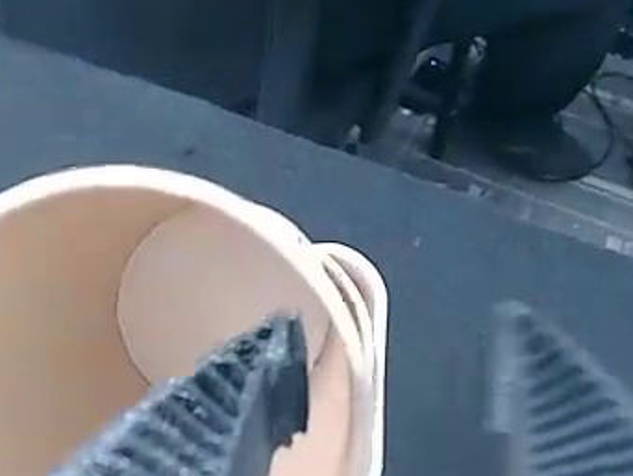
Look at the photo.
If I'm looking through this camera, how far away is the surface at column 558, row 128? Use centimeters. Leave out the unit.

138.4

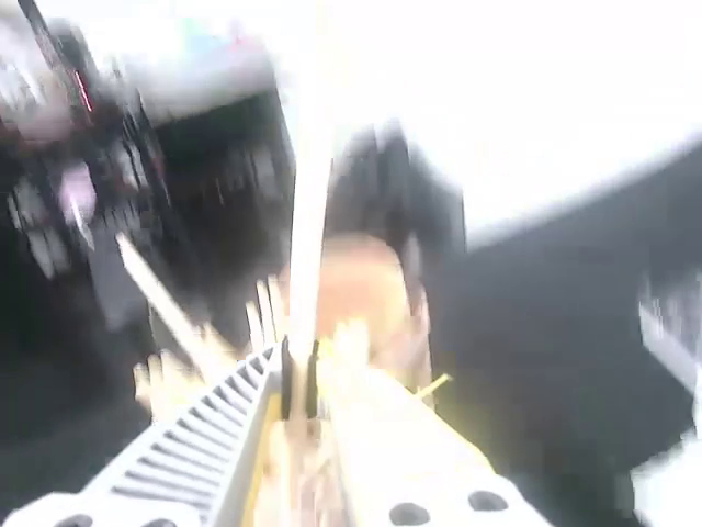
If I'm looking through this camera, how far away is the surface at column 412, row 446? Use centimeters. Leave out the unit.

8.7

